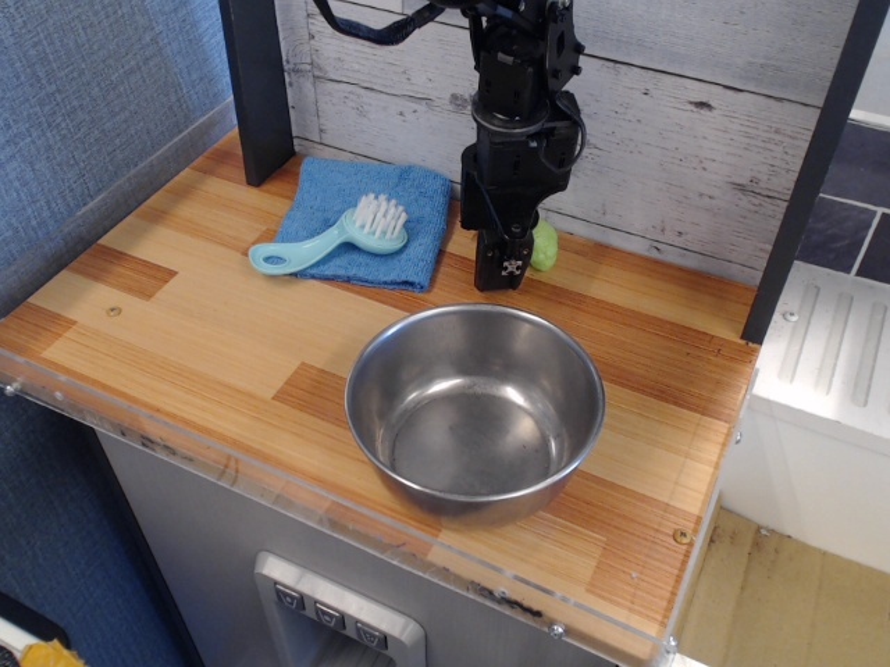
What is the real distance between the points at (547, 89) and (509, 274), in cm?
11.8
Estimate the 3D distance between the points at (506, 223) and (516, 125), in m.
0.05
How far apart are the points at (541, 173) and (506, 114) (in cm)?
4.4
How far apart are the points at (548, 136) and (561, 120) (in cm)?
1.1
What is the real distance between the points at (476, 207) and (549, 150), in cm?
9.2
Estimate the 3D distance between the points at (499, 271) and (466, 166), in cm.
6.6
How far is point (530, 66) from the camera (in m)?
0.40
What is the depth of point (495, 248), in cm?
45.8
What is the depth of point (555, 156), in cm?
44.6
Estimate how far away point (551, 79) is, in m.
0.40
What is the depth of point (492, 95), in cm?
41.9
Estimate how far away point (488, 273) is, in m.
0.47
